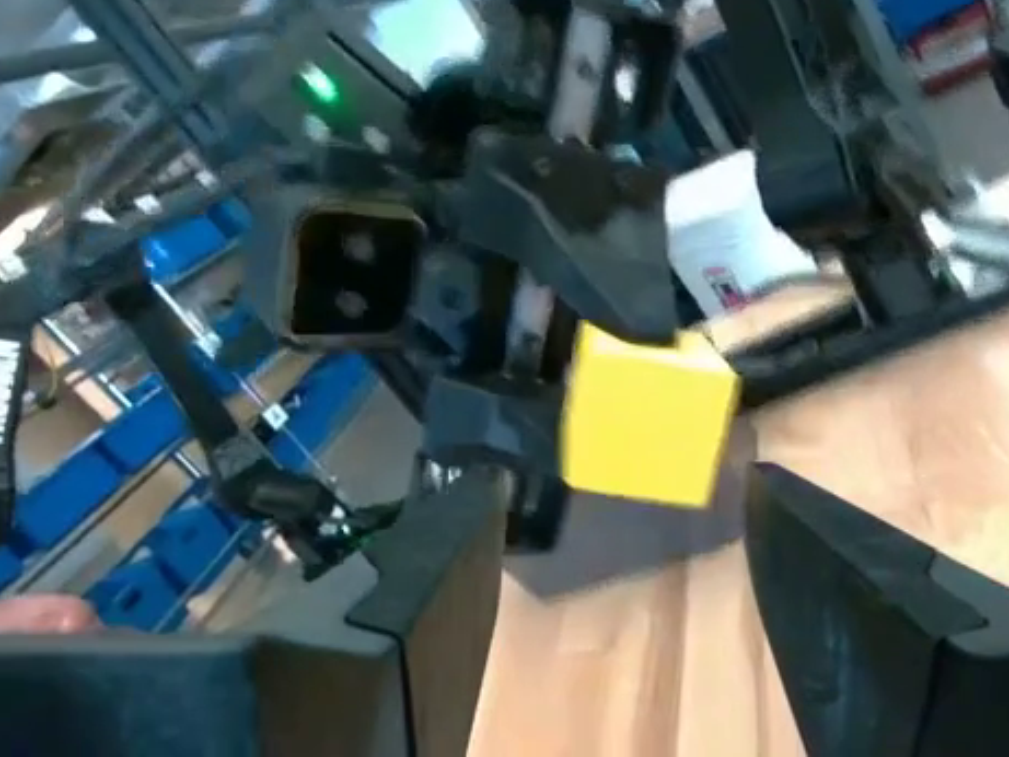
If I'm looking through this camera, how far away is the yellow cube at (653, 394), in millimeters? Close to 140 millimeters.
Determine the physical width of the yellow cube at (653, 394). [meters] Around 0.03 meters, I'd say.
